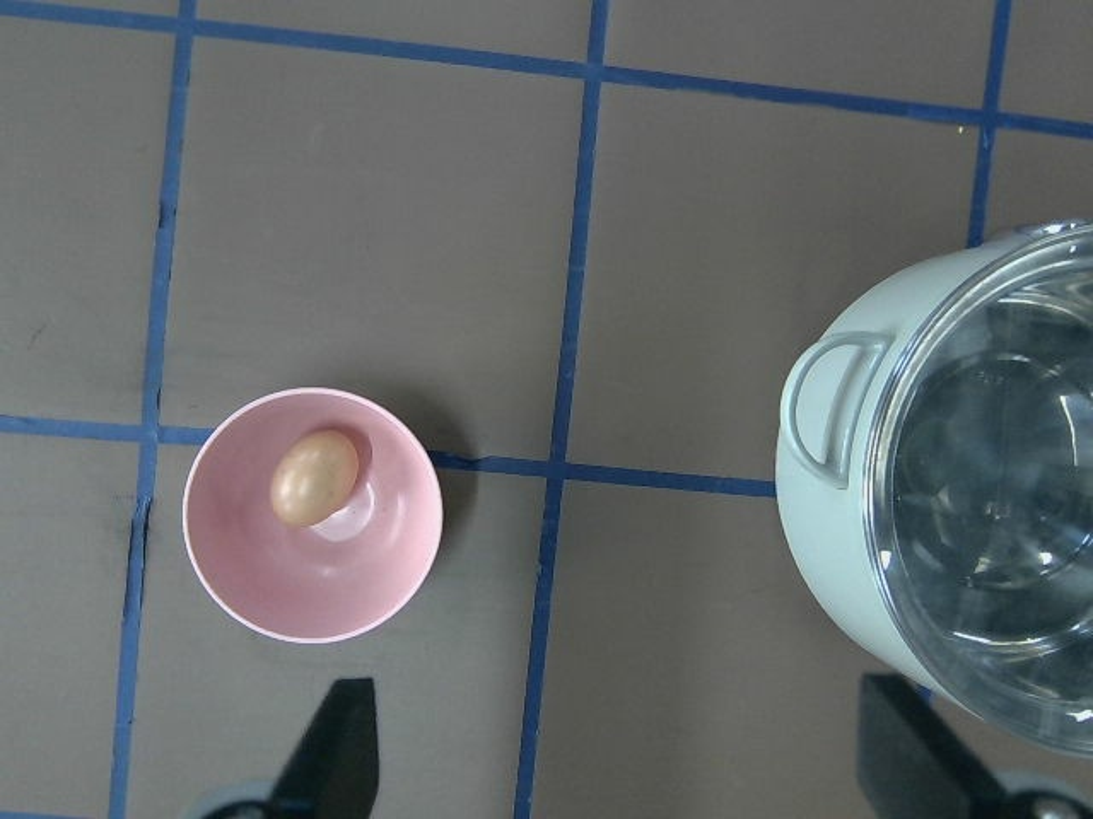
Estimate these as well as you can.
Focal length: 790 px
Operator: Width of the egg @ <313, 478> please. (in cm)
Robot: 5.6 cm
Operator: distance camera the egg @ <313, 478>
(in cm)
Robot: 43.6 cm
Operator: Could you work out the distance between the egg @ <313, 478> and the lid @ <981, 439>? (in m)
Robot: 0.376 m
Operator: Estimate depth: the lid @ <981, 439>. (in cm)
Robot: 44.9 cm
